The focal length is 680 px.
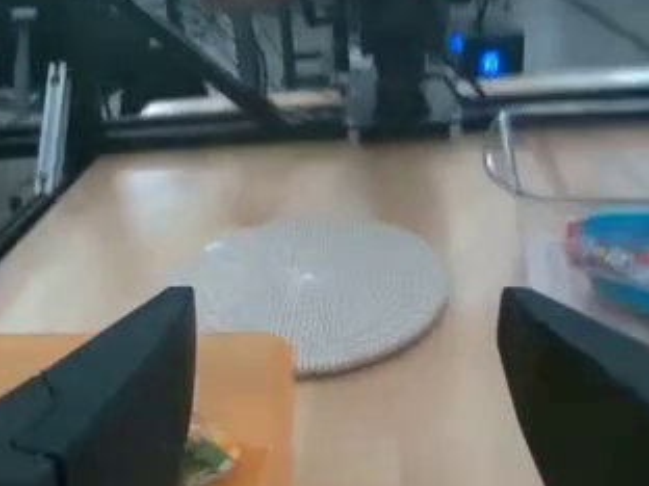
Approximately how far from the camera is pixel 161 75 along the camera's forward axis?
0.774m

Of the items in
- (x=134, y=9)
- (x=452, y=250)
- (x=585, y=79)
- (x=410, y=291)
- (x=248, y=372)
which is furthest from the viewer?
(x=585, y=79)

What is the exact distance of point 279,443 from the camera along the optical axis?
347mm

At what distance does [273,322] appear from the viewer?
433 millimetres

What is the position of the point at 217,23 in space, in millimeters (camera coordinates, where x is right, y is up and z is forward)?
(-306, 626, 1886)

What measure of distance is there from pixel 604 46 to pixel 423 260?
3.341 metres

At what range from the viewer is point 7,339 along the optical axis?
337 mm

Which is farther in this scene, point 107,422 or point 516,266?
point 516,266

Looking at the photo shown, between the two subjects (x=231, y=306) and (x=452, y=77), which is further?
(x=452, y=77)

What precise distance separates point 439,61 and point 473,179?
176 millimetres

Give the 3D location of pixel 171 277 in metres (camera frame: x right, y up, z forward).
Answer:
(-0.115, -0.025, 0.504)

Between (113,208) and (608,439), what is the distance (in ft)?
1.937

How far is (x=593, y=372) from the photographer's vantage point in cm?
8.3

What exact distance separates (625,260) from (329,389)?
0.199m

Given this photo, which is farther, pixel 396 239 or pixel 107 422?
pixel 396 239

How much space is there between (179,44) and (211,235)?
0.248m

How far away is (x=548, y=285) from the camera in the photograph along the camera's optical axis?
1.460ft

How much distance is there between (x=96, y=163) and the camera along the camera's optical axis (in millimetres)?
730

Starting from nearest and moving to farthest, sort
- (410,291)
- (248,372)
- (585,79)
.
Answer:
(248,372) < (410,291) < (585,79)

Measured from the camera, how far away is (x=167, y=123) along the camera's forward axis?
2.511 feet

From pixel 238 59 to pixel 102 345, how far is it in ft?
6.492

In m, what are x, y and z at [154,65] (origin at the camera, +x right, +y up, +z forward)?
(-0.195, 0.204, 0.760)

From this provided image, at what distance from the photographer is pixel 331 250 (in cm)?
50.9
